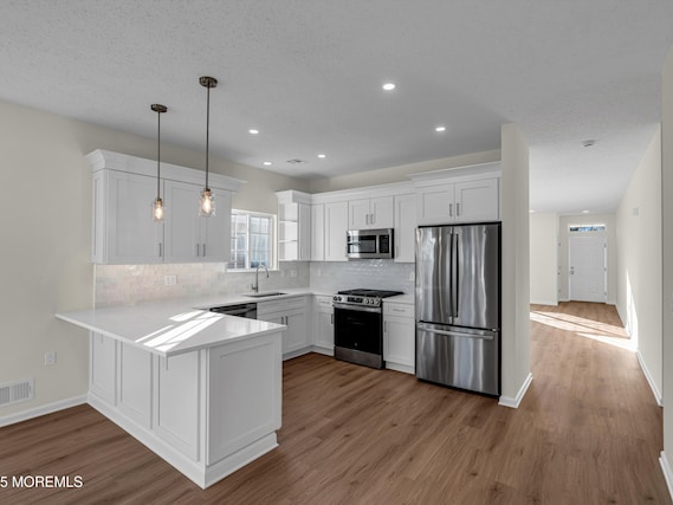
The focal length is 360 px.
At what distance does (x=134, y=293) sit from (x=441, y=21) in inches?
151

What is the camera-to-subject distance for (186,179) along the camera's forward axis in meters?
4.06

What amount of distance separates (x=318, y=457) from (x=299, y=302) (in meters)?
2.68

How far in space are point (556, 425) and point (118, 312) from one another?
4.13 metres

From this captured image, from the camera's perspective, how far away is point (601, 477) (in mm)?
2395

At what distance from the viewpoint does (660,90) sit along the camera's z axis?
2739 millimetres

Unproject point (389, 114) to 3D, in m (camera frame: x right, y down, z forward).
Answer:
(0.50, -1.30, 3.36)

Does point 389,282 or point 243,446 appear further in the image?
point 389,282

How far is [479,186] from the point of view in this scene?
3870 millimetres

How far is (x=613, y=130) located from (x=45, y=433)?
595 centimetres

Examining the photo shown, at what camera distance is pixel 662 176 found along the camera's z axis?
8.32ft

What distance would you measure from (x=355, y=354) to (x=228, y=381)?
264 centimetres

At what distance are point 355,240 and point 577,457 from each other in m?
3.44

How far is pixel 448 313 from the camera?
397 cm

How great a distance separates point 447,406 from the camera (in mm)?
3537

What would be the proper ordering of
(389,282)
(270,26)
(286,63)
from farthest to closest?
(389,282) > (286,63) > (270,26)

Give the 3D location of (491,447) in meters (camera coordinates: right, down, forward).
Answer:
(1.21, 1.52, 2.77)

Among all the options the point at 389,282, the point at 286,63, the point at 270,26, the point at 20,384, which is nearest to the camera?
the point at 270,26

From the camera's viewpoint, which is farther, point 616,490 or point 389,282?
point 389,282

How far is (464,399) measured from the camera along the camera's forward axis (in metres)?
3.72

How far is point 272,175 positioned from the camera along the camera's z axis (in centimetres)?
565

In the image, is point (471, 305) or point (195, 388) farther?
point (471, 305)

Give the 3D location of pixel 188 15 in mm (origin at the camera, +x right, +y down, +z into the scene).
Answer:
(-821, -1315, 2012)
